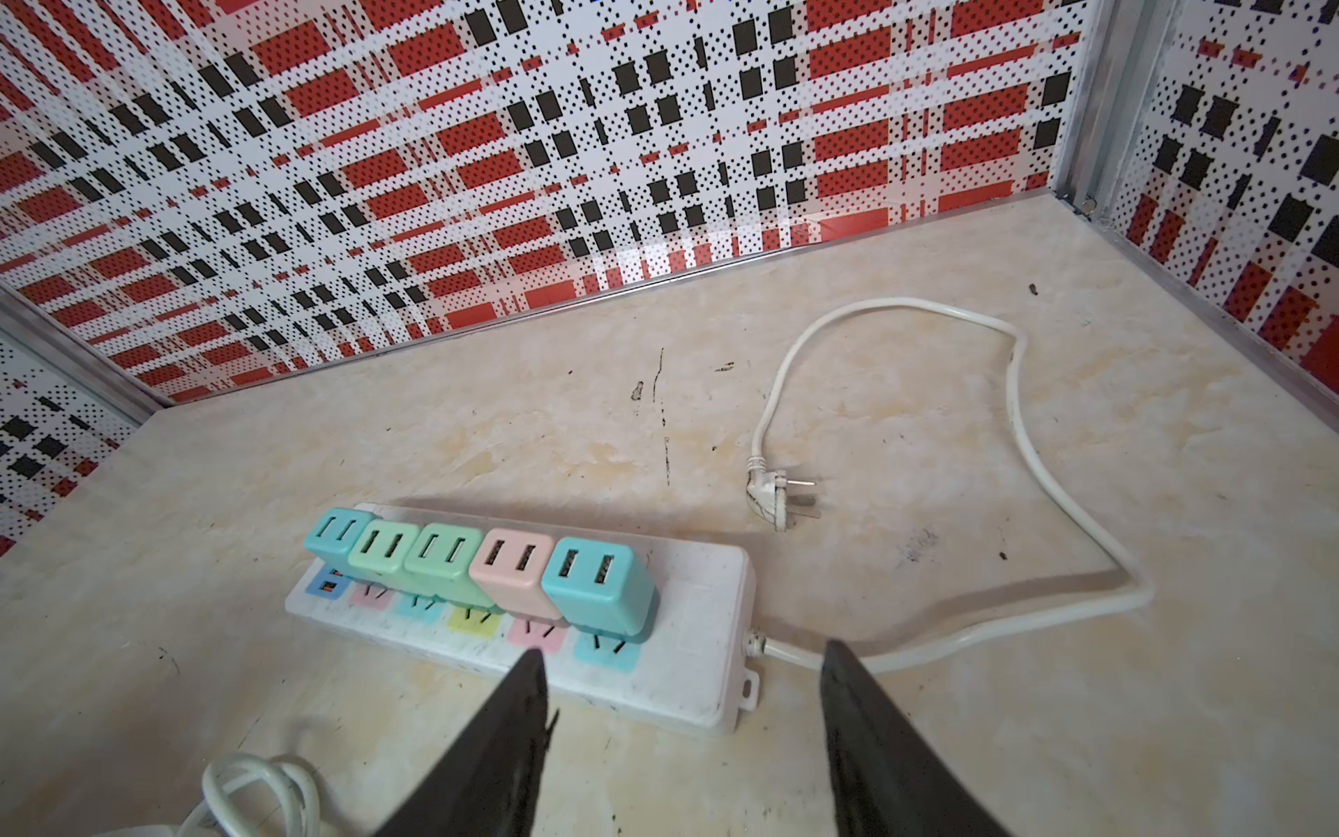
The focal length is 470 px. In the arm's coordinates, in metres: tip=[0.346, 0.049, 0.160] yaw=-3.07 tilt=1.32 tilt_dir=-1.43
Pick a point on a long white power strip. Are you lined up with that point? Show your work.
Long white power strip: at (696, 653)
Where the gripper would land if it went straight down: (771, 821)
Gap right in the image ≈ -0.021 m
Gap up in the image ≈ 0.052 m
Image right, in the arm's axes = (cos(yaw), sin(yaw)) = (cos(-3.07), sin(-3.07)) = (-0.997, -0.072)
Image up, in the arm's axes = (-sin(yaw), cos(yaw)) = (0.072, -0.997)
Move = gap right · image right + gap up · image up = -0.021 · (-0.997, -0.072) + 0.052 · (0.072, -0.997) = (0.025, -0.050) m
New position = tip + move = (0.346, 0.049) + (0.025, -0.050) = (0.371, -0.001) m
Length of the move = √(0.025² + (-0.050)²) = 0.056 m
Lined up (within 0.02 m)? 0.056 ≥ 0.02, so no
